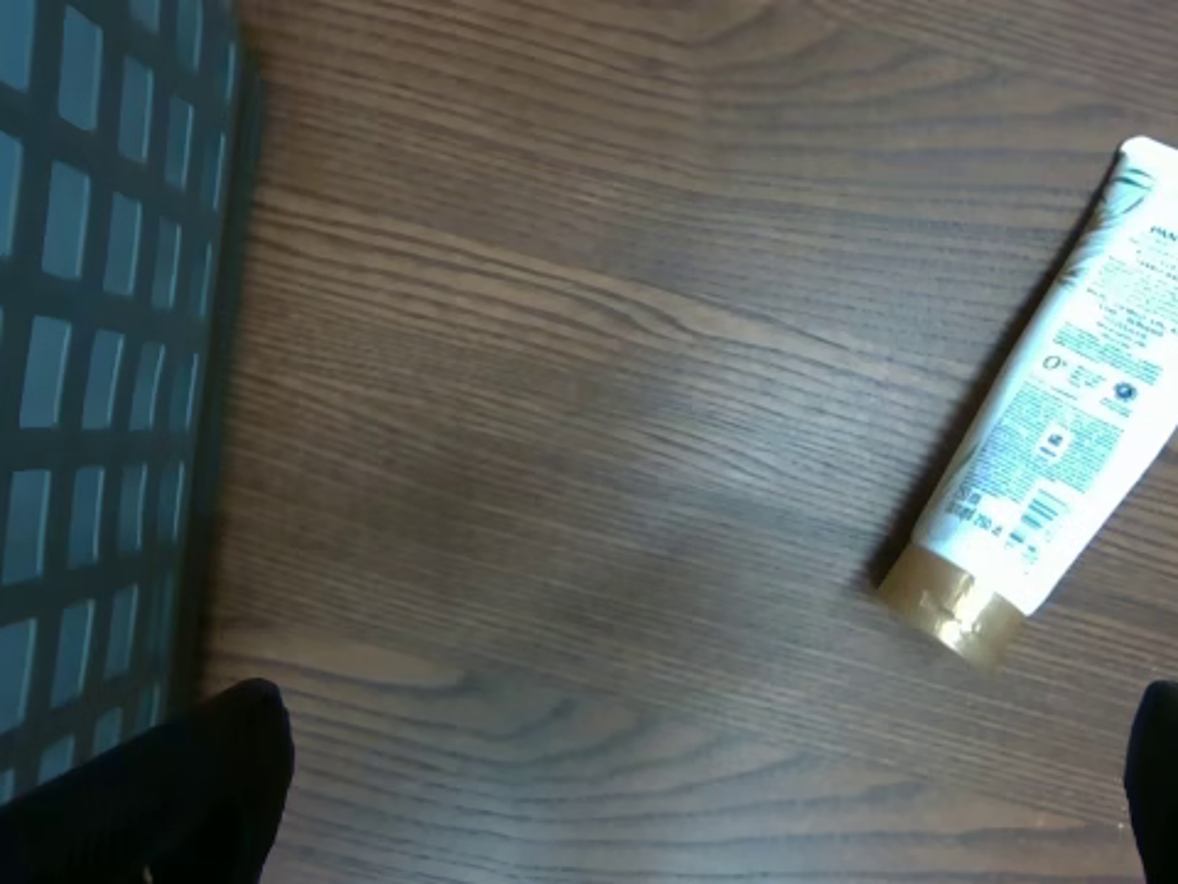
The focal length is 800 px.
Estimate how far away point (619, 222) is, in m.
0.311
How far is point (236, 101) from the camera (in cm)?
27.6
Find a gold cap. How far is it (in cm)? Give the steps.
Location: (955, 610)
Endpoints: (894, 568), (1006, 643)
Apparent span = √((1006 − 894)² + (643 − 568)²) = 135 px
Physical span ≈ 4.5 cm
Depth = focal length × physical span / apparent span = 800 × 4.5 / 135 = 26.7 cm
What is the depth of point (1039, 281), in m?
0.318
